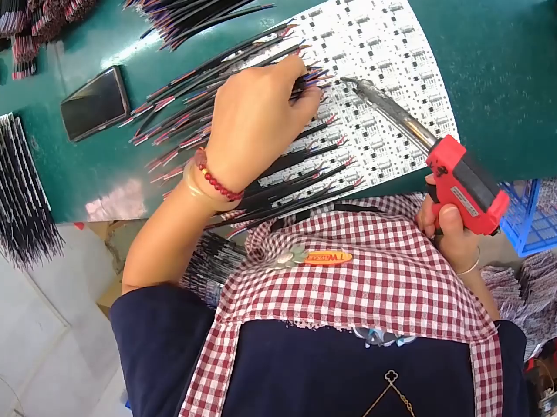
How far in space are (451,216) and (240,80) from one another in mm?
212

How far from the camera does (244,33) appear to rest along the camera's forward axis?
9.19 inches

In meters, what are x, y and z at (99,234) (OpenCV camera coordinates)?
(-0.620, 0.099, 0.780)

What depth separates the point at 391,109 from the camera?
0.199 meters

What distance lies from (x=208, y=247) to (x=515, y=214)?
1.284 m

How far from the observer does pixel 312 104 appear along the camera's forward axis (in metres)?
0.225

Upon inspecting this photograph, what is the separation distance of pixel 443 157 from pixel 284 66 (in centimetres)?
14.4

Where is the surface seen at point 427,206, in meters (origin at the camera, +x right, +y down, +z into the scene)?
(0.156, 0.000, 0.249)

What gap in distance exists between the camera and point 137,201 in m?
0.376

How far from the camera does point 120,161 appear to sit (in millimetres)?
344

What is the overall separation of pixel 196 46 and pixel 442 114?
0.919 ft

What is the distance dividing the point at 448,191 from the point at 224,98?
0.206 meters

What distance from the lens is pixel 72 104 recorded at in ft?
3.419

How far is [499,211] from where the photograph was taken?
15.5 centimetres

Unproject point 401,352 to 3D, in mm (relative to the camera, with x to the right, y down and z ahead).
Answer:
(95, 111, 168)

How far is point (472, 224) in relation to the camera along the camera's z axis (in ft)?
0.624

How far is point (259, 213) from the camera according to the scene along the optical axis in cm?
33.0

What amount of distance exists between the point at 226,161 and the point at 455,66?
0.254 m
